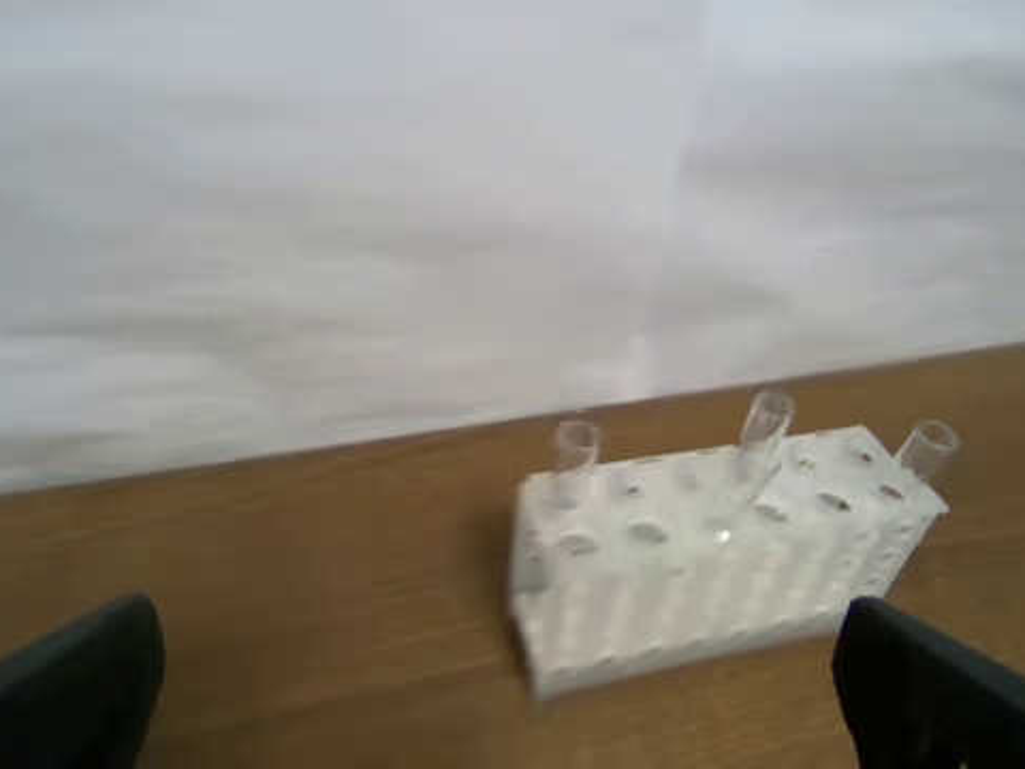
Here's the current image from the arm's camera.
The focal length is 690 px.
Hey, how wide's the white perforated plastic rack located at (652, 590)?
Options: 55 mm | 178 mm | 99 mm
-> 99 mm
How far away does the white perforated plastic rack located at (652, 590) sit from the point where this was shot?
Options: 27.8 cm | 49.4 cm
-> 27.8 cm
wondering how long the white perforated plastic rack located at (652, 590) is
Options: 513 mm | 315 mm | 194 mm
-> 194 mm
